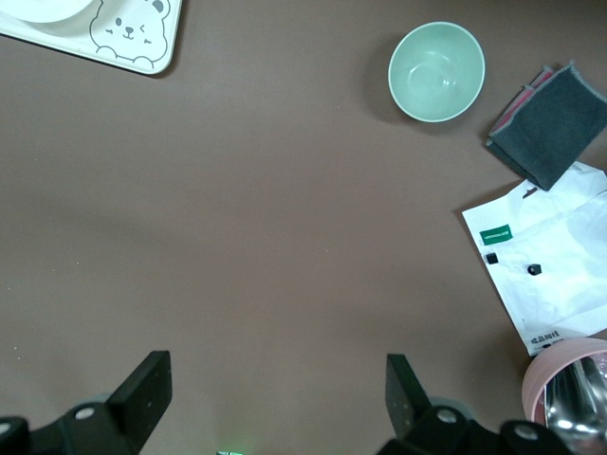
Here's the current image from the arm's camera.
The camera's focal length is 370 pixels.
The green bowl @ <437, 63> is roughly 119 millimetres across.
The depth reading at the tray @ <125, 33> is 524 millimetres.
